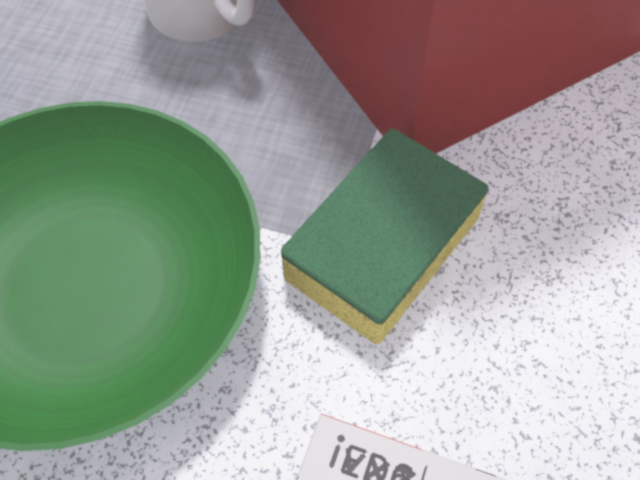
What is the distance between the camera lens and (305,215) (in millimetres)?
425

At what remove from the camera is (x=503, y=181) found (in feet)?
1.427

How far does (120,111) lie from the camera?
1.363 ft

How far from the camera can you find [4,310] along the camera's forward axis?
393 mm

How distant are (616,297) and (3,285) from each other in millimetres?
326

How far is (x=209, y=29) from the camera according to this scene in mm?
483

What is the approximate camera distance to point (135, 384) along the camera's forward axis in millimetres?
365

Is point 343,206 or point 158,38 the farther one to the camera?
point 158,38

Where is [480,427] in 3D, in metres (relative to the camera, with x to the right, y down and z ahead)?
(0.078, 0.091, 0.365)

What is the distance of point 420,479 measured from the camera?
292 millimetres

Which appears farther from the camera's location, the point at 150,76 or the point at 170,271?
the point at 150,76

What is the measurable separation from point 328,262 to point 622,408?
161mm

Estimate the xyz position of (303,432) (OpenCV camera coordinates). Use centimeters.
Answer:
(-0.8, 9.3, 36.5)

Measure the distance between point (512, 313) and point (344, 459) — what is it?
142 mm

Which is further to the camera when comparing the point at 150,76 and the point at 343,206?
the point at 150,76

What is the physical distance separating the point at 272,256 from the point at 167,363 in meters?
0.083

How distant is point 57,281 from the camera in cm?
40.1
